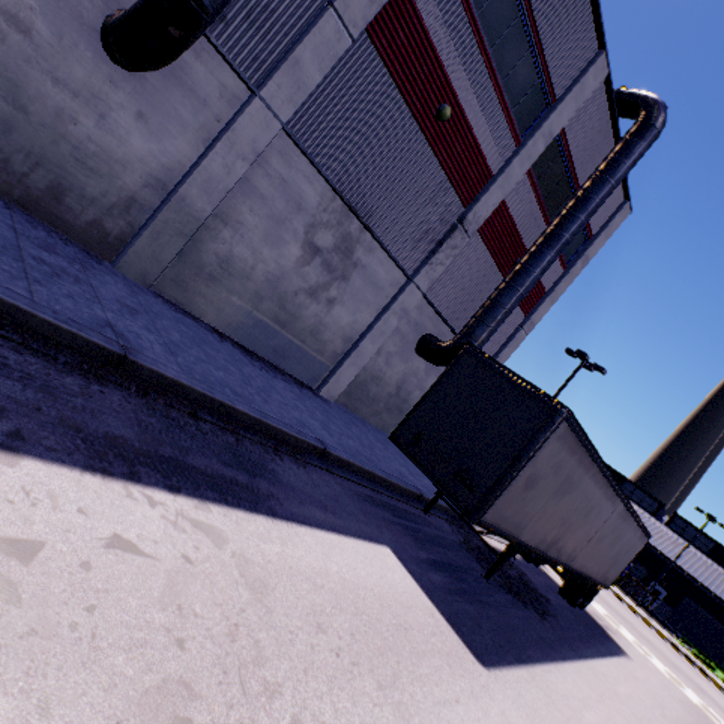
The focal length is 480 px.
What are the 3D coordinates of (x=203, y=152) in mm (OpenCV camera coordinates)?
(-3469, -4589, 9912)

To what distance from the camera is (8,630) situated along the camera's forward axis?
2658mm

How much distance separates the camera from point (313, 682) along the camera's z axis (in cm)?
431

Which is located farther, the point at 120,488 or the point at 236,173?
the point at 236,173

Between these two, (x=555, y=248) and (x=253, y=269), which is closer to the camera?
(x=253, y=269)

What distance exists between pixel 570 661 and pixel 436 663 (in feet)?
23.2

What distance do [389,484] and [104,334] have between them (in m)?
8.43

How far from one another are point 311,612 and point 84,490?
2.62 metres

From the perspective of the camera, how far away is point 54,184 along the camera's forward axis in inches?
339

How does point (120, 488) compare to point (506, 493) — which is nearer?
point (120, 488)

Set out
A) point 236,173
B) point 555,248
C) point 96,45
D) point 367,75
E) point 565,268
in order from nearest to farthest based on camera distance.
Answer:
point 96,45 → point 236,173 → point 367,75 → point 555,248 → point 565,268

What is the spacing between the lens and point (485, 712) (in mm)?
6348

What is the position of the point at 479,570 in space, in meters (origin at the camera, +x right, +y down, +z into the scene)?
(2.91, 5.17, 12.87)

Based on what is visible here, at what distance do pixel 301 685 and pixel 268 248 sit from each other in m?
10.1

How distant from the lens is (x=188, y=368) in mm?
7962

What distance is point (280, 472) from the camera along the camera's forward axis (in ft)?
26.1

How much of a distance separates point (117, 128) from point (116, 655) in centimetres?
916

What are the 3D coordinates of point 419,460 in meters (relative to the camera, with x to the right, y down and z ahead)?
(1.20, 2.06, 10.65)

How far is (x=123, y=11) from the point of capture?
279 inches

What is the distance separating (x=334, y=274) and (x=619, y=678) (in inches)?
532

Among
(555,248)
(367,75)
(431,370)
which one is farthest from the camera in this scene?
(431,370)

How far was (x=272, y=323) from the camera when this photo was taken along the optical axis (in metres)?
13.7

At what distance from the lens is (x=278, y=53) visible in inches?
385
